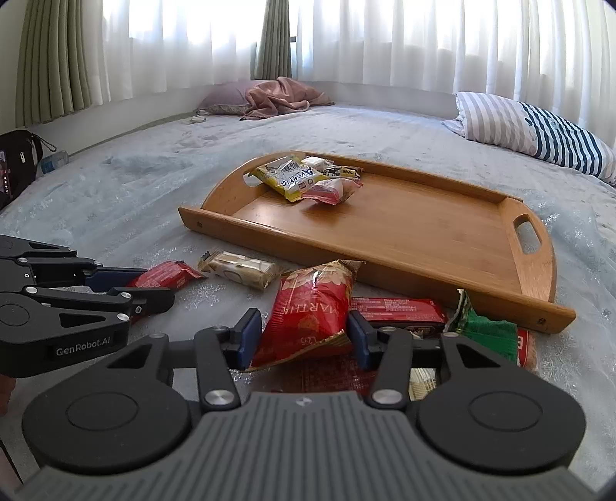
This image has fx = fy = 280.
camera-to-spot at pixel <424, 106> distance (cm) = 135.7
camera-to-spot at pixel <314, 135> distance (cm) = 70.0
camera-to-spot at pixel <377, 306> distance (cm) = 18.0
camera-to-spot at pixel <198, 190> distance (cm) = 36.9
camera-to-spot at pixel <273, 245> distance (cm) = 24.1
